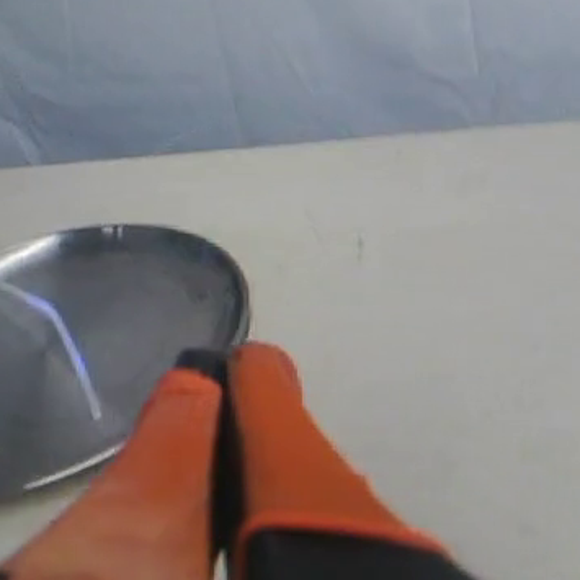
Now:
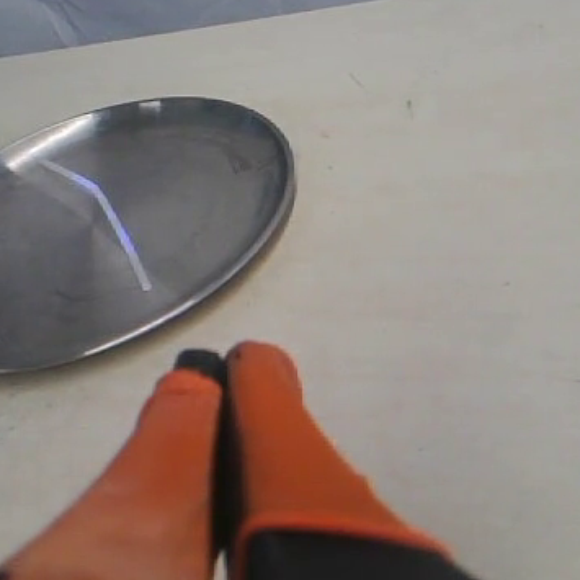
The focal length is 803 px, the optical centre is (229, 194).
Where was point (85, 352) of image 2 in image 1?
[31, 483]
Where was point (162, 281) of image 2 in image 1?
[114, 410]
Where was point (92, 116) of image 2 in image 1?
[52, 238]
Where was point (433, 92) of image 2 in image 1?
[381, 234]
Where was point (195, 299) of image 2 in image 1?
hidden
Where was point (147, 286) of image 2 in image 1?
[98, 415]
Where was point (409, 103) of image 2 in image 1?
[358, 244]
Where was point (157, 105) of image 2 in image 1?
[118, 231]
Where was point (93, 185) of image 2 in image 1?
[51, 308]
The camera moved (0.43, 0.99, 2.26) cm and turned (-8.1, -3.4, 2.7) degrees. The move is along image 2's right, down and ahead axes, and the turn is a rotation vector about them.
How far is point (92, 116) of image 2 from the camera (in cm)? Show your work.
In image 1: (52, 238)
Lens distortion: small
Without the rotation = (52, 238) rotated by (8.1, 3.4, -2.7) degrees = (101, 132)
Parallax in y = 132 - 116 = 16 px
Pixels from centre = 132 - 194 = -62 px
Depth = (focal length * move down - pixels from centre * move ahead) / parallax = (803 * 0.99 - (-62) * 2.26) / 16 = (794.97 - (-140.12)) / 16 = 935.09 / 16 = 58.4 cm
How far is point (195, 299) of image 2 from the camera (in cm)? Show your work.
In image 1: hidden, so can't triangulate
Depth ≈ 39.8 cm
